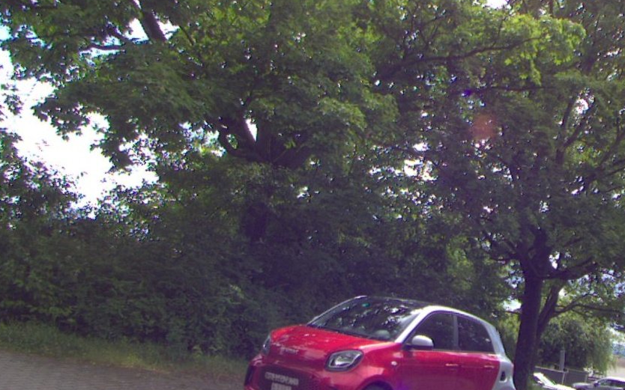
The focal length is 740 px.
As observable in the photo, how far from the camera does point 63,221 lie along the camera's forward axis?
13.6m

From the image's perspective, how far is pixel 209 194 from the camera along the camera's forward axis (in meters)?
16.3

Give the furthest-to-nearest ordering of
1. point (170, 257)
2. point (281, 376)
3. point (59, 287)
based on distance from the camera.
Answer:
1. point (170, 257)
2. point (59, 287)
3. point (281, 376)

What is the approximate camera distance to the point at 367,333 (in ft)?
30.4

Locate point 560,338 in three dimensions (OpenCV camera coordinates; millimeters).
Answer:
(17078, 9471, 48708)

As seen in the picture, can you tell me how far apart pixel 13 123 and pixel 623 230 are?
12259 mm

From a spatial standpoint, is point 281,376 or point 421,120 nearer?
point 281,376

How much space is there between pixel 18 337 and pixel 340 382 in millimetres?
4938

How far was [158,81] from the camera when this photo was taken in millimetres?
9809

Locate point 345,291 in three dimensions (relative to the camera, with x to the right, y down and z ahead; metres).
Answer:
(0.73, 2.05, 16.17)

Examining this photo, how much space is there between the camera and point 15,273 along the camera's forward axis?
1092 cm

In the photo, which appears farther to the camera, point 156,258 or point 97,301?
point 156,258

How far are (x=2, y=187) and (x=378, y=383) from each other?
7.25 meters

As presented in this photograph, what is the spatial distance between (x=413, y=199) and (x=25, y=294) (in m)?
13.9

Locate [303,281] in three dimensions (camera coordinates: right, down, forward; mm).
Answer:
(-150, 1607, 14227)

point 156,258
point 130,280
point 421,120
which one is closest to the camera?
point 130,280

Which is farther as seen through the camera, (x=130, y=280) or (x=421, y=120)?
(x=421, y=120)

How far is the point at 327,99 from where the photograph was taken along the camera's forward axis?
10467 millimetres

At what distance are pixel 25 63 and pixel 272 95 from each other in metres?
5.88

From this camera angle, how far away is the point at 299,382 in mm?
7430

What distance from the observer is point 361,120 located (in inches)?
399

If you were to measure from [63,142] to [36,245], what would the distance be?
16.1 feet

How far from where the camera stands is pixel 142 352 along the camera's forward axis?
10.4 metres
